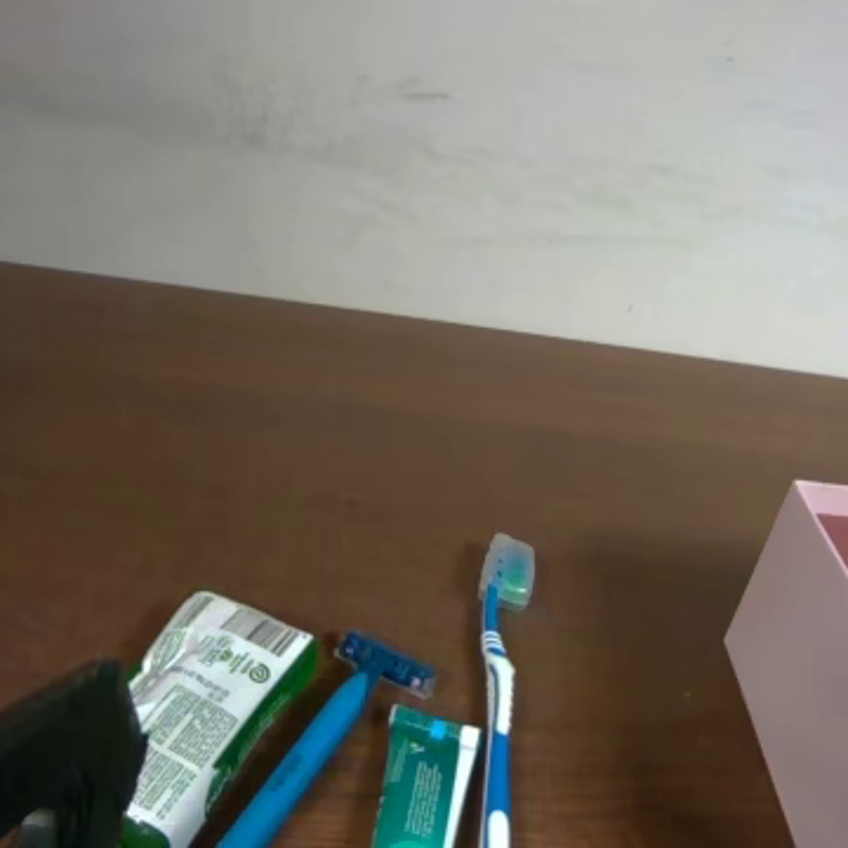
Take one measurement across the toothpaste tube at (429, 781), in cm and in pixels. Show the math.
Real size ≈ 2.7 cm
Opposite edges: (386, 776), (466, 786)
Apparent size = sqrt((466 - 386)^2 + (786 - 776)^2) = 81 px
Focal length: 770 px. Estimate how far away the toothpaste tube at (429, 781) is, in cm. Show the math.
Distance = focal length * real size / apparent size = 770 * 2.7 / 81 = 25.7 cm
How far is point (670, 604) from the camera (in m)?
0.374
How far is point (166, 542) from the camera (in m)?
0.352
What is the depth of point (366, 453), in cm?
44.3
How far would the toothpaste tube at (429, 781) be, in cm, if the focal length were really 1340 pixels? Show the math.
Distance = focal length * real size / apparent size = 1340 * 2.7 / 81 = 44.7 cm
